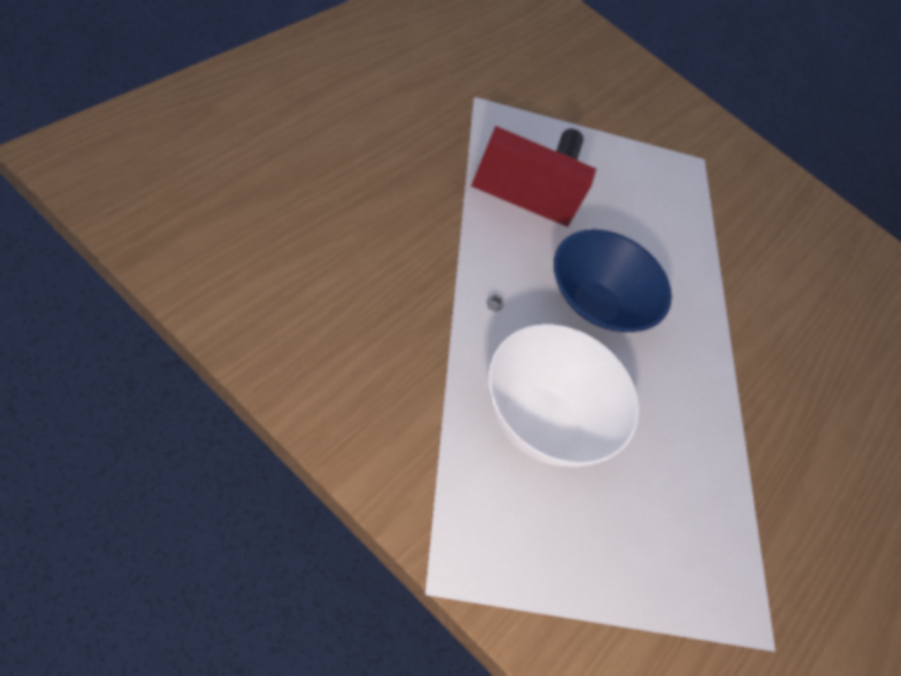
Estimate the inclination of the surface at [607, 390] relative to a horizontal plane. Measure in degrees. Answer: ~62°
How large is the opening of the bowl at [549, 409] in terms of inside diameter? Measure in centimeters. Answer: ~14 centimeters
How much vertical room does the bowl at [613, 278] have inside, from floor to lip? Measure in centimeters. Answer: ~4 centimeters
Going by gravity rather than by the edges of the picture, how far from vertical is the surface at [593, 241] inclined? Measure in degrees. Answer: ~36°
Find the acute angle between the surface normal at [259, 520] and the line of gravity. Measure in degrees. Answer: ~0°
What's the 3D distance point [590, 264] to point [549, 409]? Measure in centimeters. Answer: ~19 centimeters
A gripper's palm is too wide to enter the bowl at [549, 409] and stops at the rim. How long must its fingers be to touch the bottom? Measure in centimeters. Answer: ~6 centimeters
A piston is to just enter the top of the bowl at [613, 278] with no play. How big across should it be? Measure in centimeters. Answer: ~13 centimeters
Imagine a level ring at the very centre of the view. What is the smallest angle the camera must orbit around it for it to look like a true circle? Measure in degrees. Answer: ~37°
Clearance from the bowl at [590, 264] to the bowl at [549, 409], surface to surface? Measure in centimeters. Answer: ~4 centimeters
